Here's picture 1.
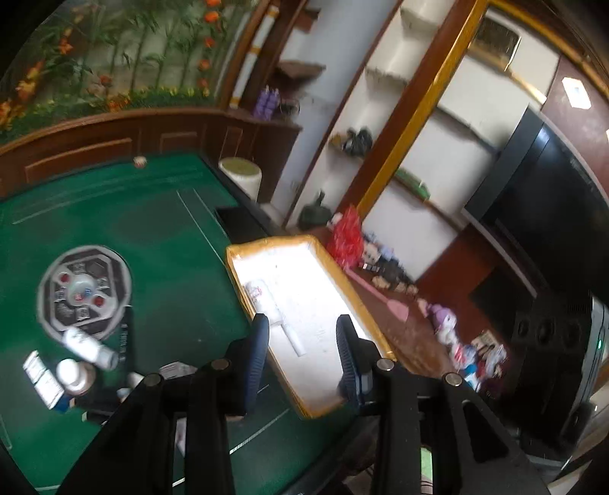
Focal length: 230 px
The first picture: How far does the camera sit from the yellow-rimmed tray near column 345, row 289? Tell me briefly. It's roughly 397 millimeters from the lens.
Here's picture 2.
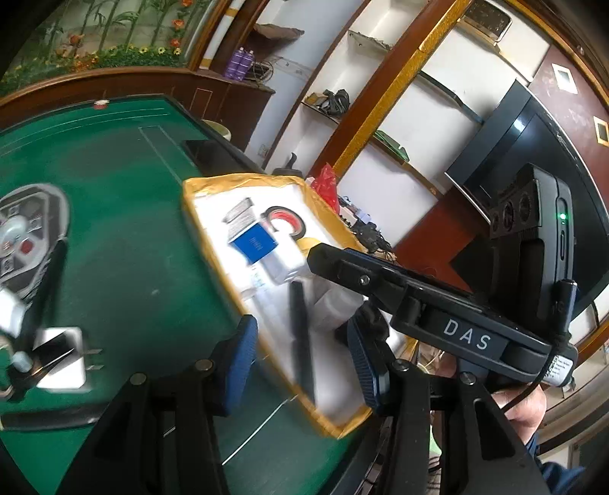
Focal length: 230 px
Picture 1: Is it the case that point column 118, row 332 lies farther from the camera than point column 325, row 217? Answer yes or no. No.
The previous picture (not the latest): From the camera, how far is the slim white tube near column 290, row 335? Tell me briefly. Estimated at 321 millimeters.
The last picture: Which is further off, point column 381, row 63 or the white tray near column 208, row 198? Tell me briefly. Point column 381, row 63 is deeper.
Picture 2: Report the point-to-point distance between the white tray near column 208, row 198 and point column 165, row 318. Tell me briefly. It's about 130 millimeters.
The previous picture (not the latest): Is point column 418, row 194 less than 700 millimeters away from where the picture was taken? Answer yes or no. No.
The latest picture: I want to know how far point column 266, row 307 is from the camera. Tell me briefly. The depth is 215 millimeters.
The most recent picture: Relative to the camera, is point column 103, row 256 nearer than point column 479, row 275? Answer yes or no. Yes.
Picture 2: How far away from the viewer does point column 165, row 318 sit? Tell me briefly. Approximately 170 millimeters.
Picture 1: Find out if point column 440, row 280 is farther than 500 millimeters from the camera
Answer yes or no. Yes.
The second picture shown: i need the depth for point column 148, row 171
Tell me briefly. 262 millimeters from the camera.
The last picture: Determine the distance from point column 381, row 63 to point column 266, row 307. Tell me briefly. Somewhere around 1176 millimeters.
